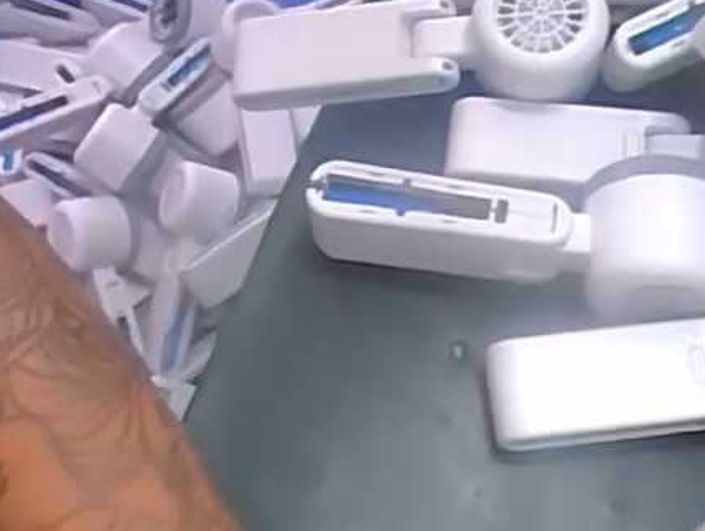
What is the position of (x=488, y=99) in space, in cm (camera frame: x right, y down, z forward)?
(5.9, -7.2, 42.5)

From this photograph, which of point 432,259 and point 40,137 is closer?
point 432,259

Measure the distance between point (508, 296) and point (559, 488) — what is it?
77 millimetres

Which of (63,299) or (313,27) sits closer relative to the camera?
(63,299)

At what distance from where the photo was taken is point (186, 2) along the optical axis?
0.838m

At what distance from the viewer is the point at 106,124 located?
765 mm

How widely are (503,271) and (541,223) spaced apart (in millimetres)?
32

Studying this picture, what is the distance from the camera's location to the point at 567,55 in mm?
400

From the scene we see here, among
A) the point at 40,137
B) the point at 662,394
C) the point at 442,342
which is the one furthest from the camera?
the point at 40,137

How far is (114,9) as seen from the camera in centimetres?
91.2

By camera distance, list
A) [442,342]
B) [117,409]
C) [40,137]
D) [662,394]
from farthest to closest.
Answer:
1. [40,137]
2. [442,342]
3. [662,394]
4. [117,409]

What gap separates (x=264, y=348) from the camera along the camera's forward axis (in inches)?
15.98

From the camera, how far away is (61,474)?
308 mm

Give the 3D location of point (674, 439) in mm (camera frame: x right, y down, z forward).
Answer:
(125, 67, 388)

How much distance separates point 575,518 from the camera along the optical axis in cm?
37.9

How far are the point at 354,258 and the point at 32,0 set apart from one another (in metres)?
0.601

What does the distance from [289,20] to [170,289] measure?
0.382m

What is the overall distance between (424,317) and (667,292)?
97 millimetres

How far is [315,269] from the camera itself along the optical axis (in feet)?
1.375

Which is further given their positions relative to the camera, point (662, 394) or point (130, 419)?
point (662, 394)

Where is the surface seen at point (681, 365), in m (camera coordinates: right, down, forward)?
(0.124, 0.037, 0.372)

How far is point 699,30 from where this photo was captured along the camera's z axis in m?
0.386

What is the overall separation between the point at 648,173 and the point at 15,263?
23.3cm
